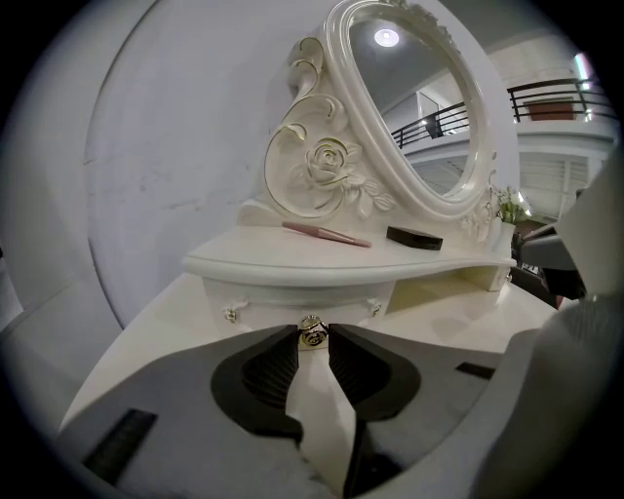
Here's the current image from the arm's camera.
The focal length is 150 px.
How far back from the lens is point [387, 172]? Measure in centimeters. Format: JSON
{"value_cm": 19.9}
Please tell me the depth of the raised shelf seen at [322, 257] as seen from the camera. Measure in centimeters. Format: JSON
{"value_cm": 10.7}
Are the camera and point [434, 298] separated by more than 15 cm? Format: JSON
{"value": true}
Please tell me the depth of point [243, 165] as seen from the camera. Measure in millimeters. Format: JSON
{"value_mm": 203}
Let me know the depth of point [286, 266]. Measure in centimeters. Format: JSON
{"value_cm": 8.6}
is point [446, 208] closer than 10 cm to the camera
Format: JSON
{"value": false}
